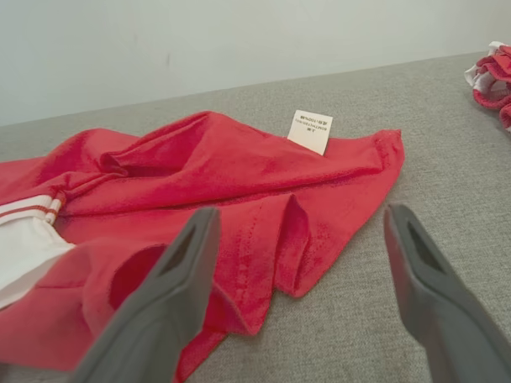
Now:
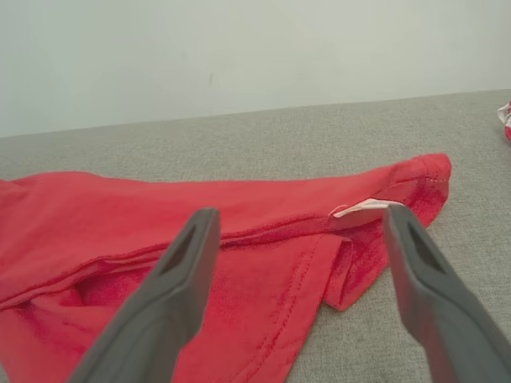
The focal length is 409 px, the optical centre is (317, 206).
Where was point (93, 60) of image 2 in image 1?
[39, 48]
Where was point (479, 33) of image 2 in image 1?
out of view
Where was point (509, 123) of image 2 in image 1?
[477, 85]
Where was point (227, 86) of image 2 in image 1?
[185, 66]
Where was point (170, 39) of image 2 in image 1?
[119, 19]
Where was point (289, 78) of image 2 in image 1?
[250, 54]
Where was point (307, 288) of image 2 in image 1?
[259, 278]
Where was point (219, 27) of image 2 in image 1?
[171, 3]
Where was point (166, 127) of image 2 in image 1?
[116, 113]
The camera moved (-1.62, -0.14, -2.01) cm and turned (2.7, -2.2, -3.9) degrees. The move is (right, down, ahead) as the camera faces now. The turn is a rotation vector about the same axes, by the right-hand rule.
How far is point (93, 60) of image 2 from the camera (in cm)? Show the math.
Match in image 1: (39, 48)
Lens distortion: too large to triangulate
Depth ≈ 58.5 cm
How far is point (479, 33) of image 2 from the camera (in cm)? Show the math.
Match in image 1: out of view, so can't triangulate
Depth ≈ 57.9 cm
